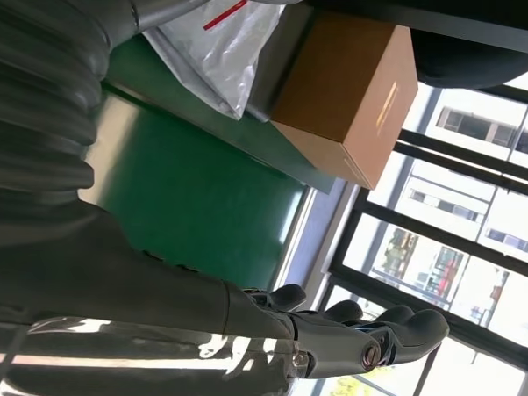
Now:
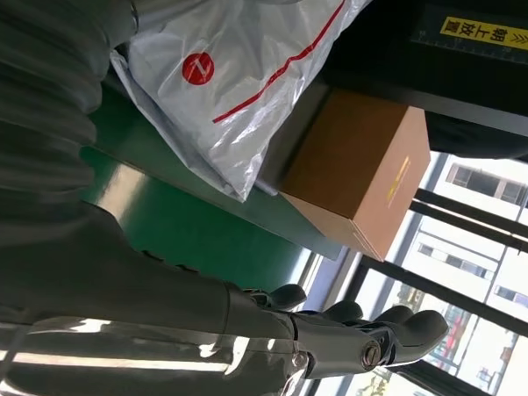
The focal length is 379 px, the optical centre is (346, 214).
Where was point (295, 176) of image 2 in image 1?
[284, 104]
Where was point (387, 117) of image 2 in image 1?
[373, 39]
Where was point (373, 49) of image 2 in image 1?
out of view
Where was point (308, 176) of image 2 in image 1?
[297, 102]
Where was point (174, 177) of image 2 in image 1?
[165, 100]
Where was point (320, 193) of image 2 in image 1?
[310, 119]
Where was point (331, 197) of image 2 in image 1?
[320, 122]
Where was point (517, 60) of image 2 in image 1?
out of view
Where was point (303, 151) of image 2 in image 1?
[292, 78]
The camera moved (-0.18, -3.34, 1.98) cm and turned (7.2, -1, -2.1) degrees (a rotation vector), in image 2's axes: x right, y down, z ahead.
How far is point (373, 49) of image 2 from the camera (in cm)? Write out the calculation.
Same point in image 1: out of view, so can't triangulate
Depth ≈ 40.7 cm
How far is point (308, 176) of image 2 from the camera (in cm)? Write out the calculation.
Same point in image 1: (297, 102)
Lens distortion: small
Corrected for the turn = (297, 102) rotated by (-7.2, 1, 2.1) degrees = (308, 151)
Shift in y = 151 − 176 = -25 px
Pixels from centre = 151 − 214 = -63 px
Depth = (focal length × move down − pixels from centre × move ahead) ÷ shift = (379 × (-3.34) − (-63) × 1.98) ÷ (-25) = (-1265.86 − (-124.74)) ÷ (-25) = -1141.12 ÷ (-25) = 45.6 cm
